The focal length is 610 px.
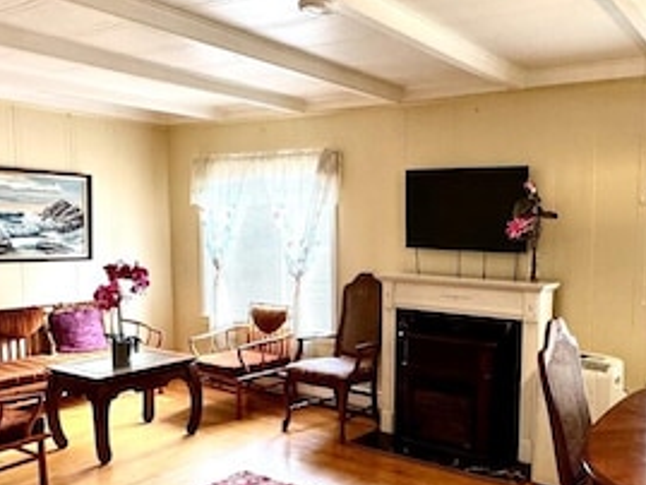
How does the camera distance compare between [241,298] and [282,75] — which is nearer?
[282,75]

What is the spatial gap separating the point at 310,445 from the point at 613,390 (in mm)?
2077

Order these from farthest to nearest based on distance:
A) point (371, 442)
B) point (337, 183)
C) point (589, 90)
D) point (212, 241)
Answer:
point (212, 241), point (337, 183), point (371, 442), point (589, 90)

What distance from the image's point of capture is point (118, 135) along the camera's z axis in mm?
6080

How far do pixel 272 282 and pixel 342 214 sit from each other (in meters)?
1.00

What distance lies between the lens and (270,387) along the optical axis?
5378mm

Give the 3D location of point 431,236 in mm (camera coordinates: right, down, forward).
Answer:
(796, -36, 4237)

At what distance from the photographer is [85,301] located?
5799 mm

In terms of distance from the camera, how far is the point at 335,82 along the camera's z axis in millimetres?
3958

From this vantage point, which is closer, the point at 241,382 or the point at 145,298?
the point at 241,382

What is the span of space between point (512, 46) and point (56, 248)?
4110 mm

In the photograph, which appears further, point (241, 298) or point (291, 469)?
point (241, 298)

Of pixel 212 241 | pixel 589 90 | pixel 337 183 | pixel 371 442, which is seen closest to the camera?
pixel 589 90

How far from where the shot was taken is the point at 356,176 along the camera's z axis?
4.84 meters

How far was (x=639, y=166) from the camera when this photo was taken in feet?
10.9

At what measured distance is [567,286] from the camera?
3.62 meters

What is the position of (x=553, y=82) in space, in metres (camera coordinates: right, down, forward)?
(1.44, -0.98, 3.60)

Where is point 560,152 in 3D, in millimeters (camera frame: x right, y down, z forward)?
(1519, -570, 3654)

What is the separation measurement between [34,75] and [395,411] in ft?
10.9

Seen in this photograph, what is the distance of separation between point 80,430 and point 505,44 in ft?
13.2

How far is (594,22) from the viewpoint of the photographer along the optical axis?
2.79 metres

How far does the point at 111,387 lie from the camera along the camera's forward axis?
4.03m

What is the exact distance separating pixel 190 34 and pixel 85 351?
3.24 metres
